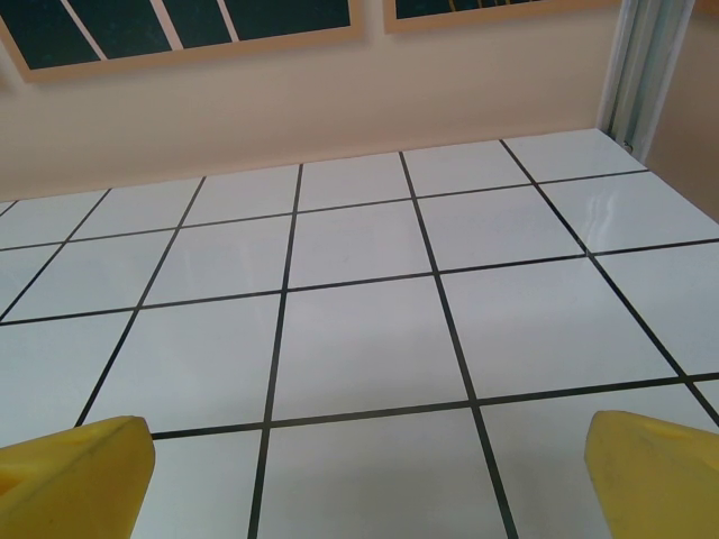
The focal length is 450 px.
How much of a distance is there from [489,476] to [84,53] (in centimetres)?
48.4

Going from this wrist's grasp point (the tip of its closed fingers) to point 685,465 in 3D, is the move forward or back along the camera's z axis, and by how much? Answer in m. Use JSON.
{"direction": "back", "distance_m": 0.027}

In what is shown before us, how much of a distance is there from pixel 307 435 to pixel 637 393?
0.509ft

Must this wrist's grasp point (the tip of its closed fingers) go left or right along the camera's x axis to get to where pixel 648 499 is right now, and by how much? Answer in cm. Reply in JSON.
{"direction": "right", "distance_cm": 4.7}

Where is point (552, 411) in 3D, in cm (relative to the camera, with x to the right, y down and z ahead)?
(8.9, 6.3, 20.2)

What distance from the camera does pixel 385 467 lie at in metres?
0.19

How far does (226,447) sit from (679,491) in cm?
18.5

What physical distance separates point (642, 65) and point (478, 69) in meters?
0.15

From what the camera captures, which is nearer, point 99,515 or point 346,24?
point 99,515

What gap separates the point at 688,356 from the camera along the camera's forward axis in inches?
8.53

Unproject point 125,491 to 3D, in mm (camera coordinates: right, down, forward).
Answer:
(-45, 42, 85)

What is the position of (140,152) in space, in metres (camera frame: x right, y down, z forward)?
(-0.232, -0.130, 0.469)

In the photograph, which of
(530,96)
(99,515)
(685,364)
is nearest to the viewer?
(99,515)

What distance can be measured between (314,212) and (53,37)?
296mm

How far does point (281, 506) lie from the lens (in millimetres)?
182

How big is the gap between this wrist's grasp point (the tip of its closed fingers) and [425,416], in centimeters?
12.3

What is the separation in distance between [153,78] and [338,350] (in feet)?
1.15

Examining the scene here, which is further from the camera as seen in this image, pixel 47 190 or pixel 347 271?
pixel 47 190

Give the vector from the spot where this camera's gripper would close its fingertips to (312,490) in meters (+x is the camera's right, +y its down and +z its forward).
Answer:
(-0.022, 0.057, 0.093)

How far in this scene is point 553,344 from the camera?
23.2cm

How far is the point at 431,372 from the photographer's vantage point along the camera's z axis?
0.23m

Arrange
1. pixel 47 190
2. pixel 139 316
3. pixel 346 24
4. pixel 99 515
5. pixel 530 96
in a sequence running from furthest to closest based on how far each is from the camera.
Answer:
pixel 47 190, pixel 530 96, pixel 346 24, pixel 139 316, pixel 99 515

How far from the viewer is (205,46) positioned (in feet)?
1.36

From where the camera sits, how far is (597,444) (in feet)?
0.29

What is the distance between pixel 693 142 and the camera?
0.39m

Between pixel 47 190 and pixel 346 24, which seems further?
pixel 47 190

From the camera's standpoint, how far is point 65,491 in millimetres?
69
